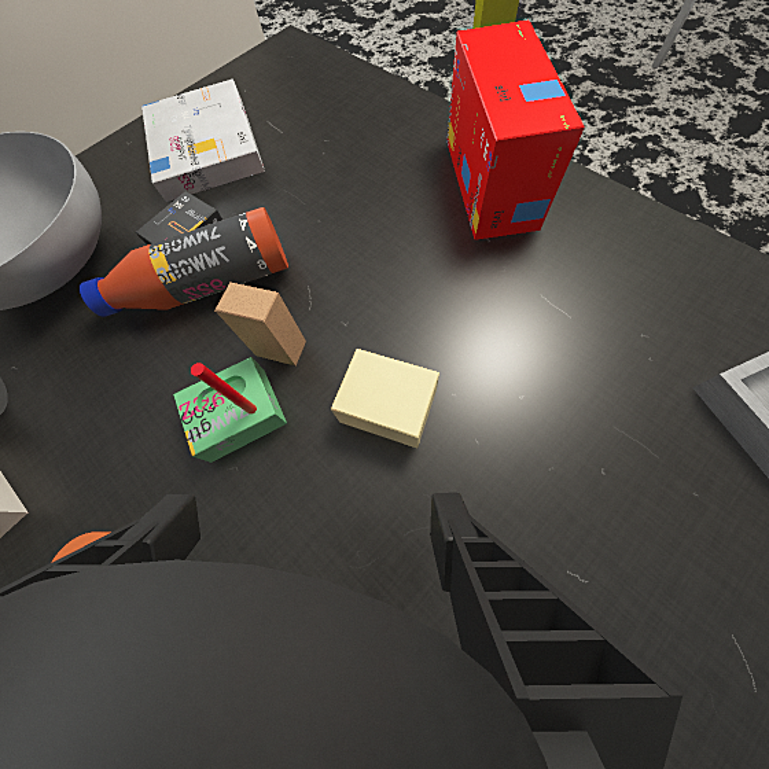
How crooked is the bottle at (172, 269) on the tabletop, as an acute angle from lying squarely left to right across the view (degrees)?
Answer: Approx. 21°
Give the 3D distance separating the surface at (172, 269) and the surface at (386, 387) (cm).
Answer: Approx. 19.8 cm
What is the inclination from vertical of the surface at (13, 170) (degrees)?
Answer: Approx. 24°
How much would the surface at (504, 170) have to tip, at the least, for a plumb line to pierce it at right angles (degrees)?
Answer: Approx. 90°
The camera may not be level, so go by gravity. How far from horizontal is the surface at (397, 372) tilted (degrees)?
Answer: Approx. 0°
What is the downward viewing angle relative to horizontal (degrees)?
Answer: Approx. 68°
